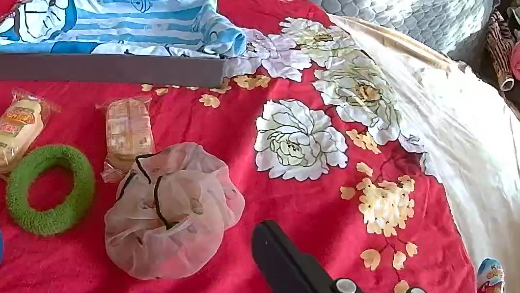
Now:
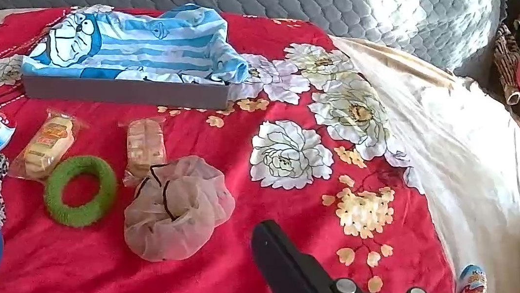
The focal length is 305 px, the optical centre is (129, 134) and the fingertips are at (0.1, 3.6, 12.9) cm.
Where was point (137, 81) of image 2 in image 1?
[117, 55]
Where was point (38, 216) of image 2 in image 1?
[0, 222]
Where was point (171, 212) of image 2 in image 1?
[166, 217]
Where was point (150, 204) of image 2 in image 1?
[137, 207]
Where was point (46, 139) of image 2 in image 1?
[10, 126]
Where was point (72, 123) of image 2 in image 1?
[41, 106]
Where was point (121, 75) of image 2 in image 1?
[98, 49]
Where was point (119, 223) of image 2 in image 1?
[99, 232]
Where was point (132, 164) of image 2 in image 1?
[113, 155]
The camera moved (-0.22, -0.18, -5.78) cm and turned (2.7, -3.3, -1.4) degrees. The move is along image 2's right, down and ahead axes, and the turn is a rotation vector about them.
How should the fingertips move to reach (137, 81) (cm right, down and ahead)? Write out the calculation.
Match in image 1: (117, 55)
Lens distortion: small
Corrected for the turn = (117, 55) rotated by (-2.7, 3.3, 1.4) degrees = (136, 70)
Disparity in y = 70 − 81 = -11 px
Pixels from centre = 70 − 134 = -64 px
Depth = (focal length × move down − pixels from centre × move ahead) ÷ disparity = (305 × (-0.18) − (-64) × (-5.78)) ÷ (-11) = (-54.9 − 369.92) ÷ (-11) = -424.82 ÷ (-11) = 38.6 cm
Right of the camera ≈ 1.0 cm
Down from the camera ≈ -6.9 cm
From the fingertips = (right, down, depth) − fingertips = (1.0, -6.9, 38.6) − (0.1, 3.6, 12.9) = (0.9, -10.5, 25.7) cm
Would the fingertips close on that exact spot? no
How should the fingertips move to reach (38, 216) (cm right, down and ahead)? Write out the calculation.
Match in image 1: (0, 222)
Lens distortion: too large to triangulate
Estimated depth ≈ 26.9 cm
Right of the camera ≈ -8.5 cm
Down from the camera ≈ 7.6 cm
From the fingertips = (right, down, depth) − fingertips = (-8.5, 7.6, 26.9) − (0.1, 3.6, 12.9) = (-8.6, 4.0, 14.0) cm
Would the fingertips close on that exact spot? no
